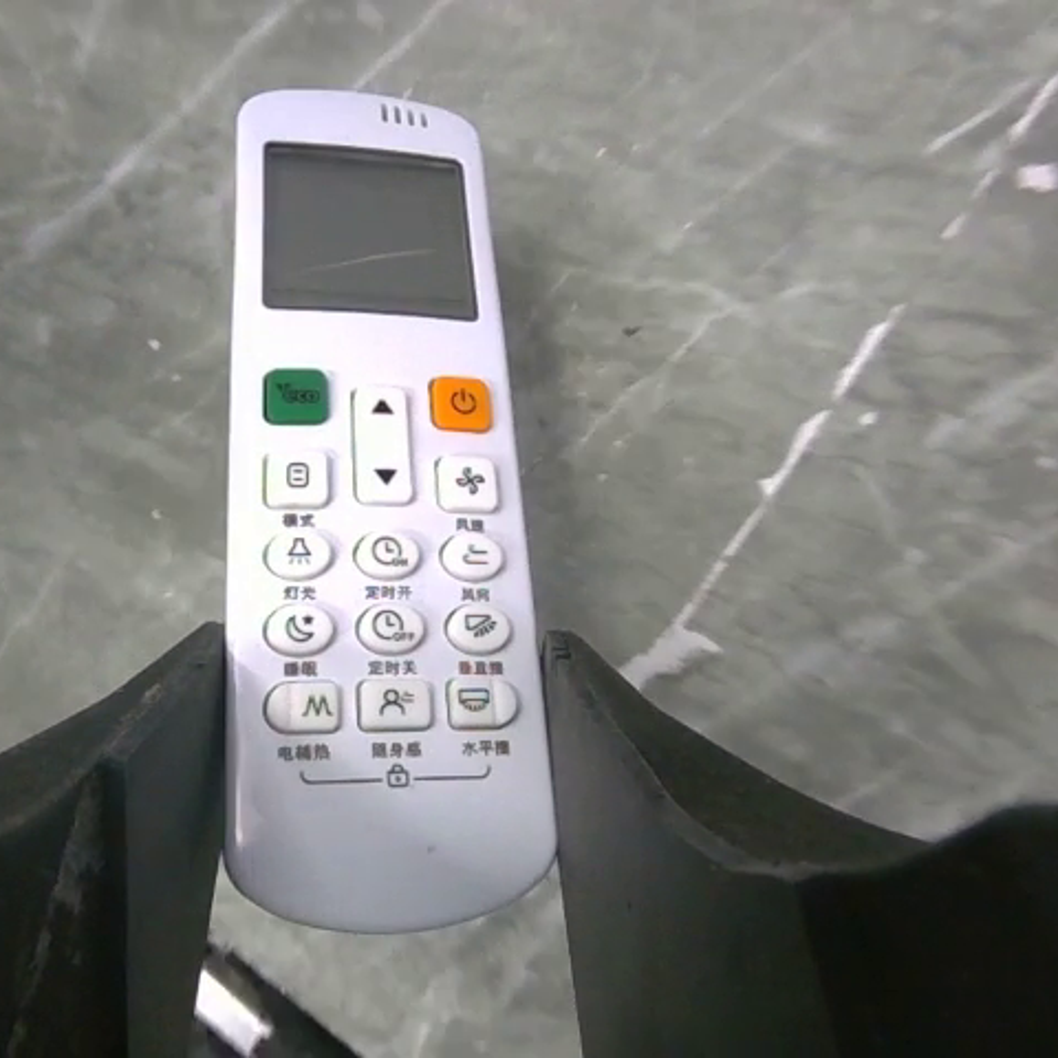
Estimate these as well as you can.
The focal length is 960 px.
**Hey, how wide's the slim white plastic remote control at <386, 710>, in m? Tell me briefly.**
The slim white plastic remote control at <386, 710> measures 0.044m across.

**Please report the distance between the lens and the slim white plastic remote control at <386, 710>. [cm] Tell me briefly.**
The slim white plastic remote control at <386, 710> has a depth from the camera of 13.0cm.

